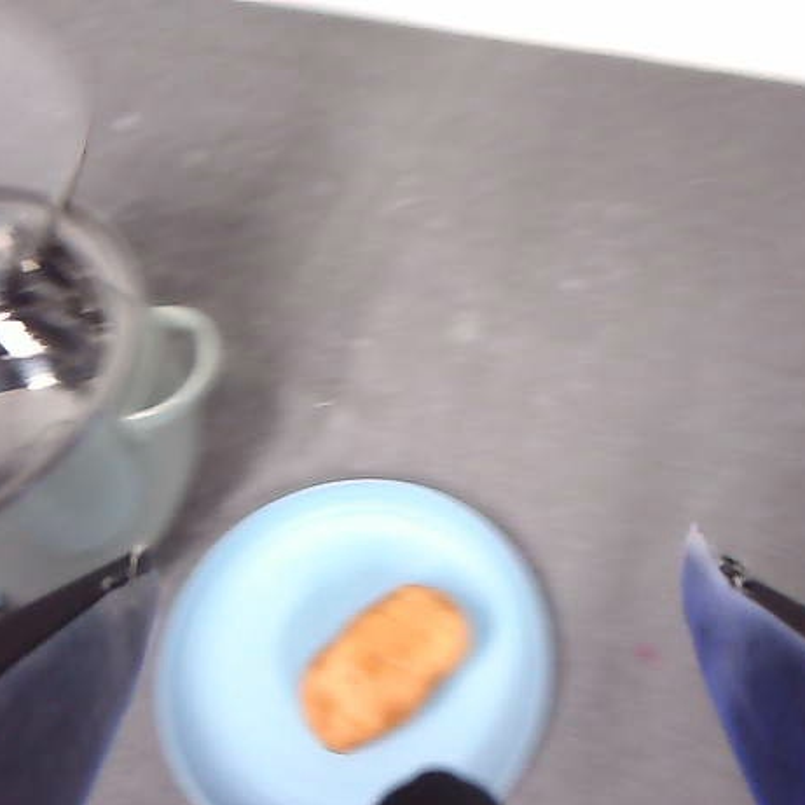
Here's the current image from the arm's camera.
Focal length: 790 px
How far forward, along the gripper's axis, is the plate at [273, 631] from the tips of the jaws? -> ~9.7 inches
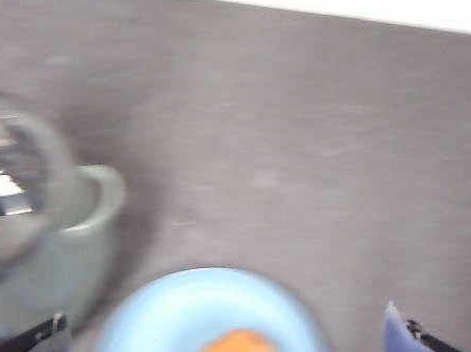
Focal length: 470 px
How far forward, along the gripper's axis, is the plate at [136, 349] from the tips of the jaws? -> ~10.3 inches
